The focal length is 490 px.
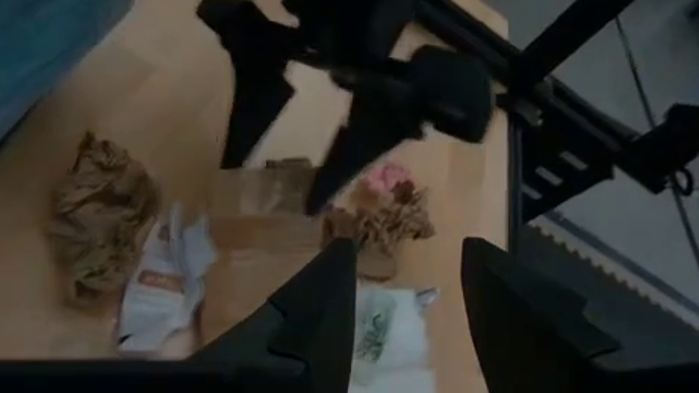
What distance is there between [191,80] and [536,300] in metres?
0.34

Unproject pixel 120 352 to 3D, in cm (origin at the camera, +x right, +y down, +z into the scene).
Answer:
(-11.6, 7.9, 25.4)

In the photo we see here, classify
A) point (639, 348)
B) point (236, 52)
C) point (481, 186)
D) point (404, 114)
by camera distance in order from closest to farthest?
1. point (639, 348)
2. point (404, 114)
3. point (236, 52)
4. point (481, 186)

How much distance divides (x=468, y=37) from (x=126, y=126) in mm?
439

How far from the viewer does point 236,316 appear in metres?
0.29

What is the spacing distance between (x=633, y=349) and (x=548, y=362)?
0.037ft

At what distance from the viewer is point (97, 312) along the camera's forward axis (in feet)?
0.84

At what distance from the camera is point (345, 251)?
0.10m

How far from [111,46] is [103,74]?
0.092 feet

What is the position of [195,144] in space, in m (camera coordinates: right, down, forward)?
(-0.106, -0.036, 0.341)

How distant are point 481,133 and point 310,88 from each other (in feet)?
0.70

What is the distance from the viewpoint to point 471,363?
36.8 cm

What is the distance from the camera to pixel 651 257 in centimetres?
200.8

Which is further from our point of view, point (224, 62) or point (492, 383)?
point (224, 62)

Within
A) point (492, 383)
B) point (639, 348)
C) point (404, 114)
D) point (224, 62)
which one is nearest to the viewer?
point (639, 348)

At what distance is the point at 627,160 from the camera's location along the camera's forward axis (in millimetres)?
679

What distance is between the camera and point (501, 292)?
82 mm

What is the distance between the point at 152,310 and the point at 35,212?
81 mm

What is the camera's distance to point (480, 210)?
469 millimetres

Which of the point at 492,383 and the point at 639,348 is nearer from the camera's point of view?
the point at 639,348

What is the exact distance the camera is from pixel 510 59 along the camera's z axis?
624mm

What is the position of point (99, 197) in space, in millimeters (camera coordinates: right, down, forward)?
(-134, 0, 265)

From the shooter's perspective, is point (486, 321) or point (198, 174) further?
point (198, 174)
